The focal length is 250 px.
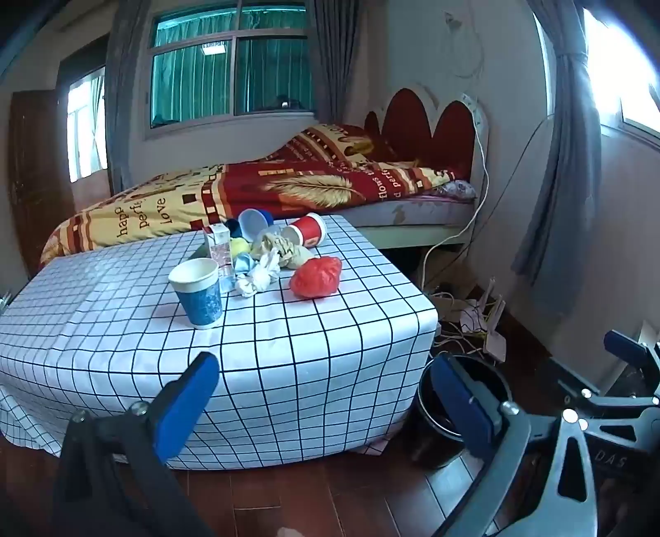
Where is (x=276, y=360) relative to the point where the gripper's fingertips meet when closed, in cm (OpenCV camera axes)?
(-5.6, 6.2, 16.6)

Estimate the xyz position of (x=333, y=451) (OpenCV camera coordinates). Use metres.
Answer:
(0.024, 0.365, 0.454)

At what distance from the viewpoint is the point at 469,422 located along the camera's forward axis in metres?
0.076

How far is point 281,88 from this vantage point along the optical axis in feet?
5.884

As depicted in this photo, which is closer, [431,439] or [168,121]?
[431,439]

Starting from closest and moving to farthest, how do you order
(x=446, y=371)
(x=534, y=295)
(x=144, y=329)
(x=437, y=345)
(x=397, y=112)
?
(x=446, y=371) < (x=144, y=329) < (x=534, y=295) < (x=437, y=345) < (x=397, y=112)

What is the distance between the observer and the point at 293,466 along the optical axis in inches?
19.89

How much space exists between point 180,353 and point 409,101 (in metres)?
1.736

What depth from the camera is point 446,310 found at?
0.951 m

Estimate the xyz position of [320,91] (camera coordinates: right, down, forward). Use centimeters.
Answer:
(-1.6, -161.2, 170.4)

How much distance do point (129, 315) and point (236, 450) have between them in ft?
1.049

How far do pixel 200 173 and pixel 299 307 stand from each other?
133.6 centimetres

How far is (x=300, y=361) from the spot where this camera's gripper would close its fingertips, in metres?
0.186

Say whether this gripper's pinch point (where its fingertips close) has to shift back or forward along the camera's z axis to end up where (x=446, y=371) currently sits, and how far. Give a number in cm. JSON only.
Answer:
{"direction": "back", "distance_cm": 3.2}

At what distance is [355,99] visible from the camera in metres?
1.834

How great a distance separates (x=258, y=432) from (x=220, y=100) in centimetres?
237.8

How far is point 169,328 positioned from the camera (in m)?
0.325

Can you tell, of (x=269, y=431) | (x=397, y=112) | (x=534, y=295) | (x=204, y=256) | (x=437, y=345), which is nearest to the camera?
(x=269, y=431)

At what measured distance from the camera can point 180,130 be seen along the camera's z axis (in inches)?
64.59

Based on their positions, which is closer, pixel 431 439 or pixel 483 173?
pixel 431 439

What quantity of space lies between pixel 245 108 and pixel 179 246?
6.185 ft

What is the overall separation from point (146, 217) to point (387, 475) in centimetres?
103.2

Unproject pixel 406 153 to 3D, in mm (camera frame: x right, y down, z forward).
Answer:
(541, -815, 1399)

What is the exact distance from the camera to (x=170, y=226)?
686 millimetres

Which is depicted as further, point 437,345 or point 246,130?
point 246,130

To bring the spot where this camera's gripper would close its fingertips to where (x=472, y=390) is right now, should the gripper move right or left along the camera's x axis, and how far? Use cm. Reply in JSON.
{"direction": "right", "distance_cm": 6.0}

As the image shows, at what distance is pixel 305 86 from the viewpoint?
1.834 meters
